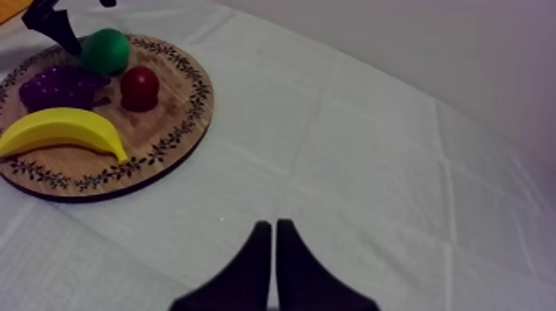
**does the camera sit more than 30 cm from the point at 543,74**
Yes

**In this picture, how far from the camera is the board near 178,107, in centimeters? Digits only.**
36

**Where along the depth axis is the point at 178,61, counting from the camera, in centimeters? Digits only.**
42

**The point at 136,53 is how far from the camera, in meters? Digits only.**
0.42

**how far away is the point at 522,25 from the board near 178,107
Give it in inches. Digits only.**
25

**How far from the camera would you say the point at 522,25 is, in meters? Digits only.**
0.47

